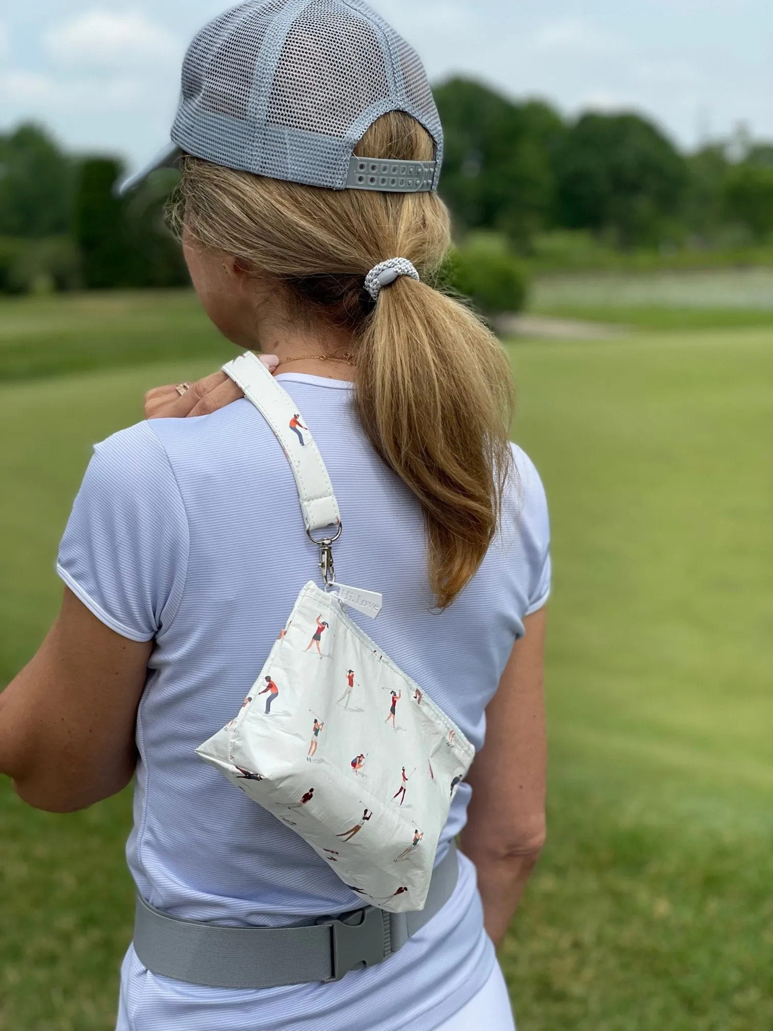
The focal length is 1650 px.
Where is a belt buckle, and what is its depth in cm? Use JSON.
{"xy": [357, 941], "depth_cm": 127.8}
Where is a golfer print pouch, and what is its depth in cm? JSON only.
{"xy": [341, 717], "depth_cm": 117.8}
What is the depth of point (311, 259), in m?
1.254
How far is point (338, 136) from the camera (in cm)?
123.7
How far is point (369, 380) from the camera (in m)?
1.225
